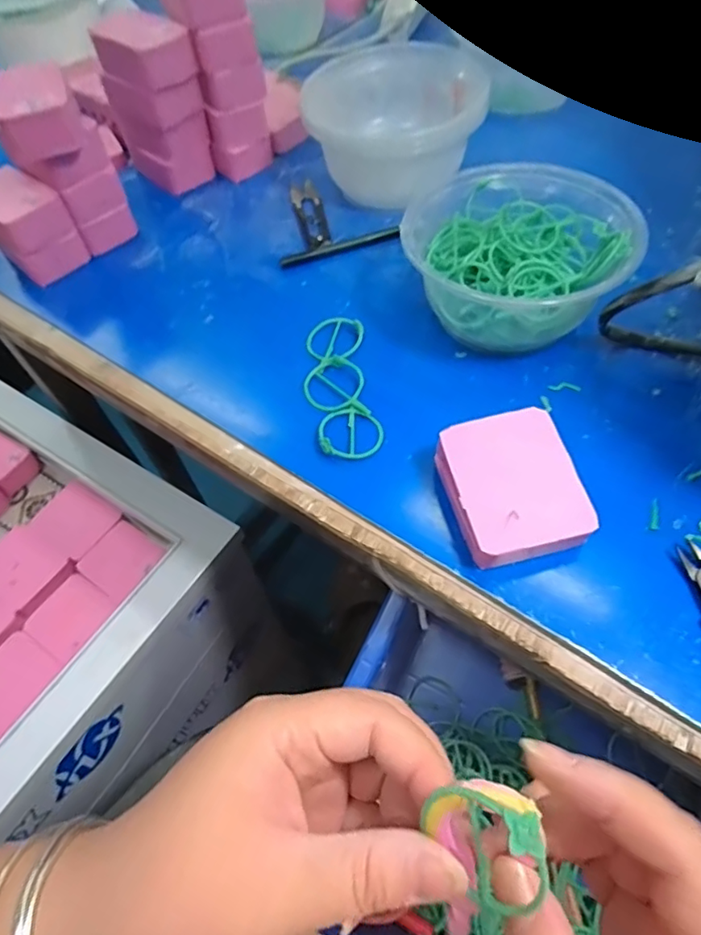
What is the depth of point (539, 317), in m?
0.323
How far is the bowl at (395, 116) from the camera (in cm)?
43.8
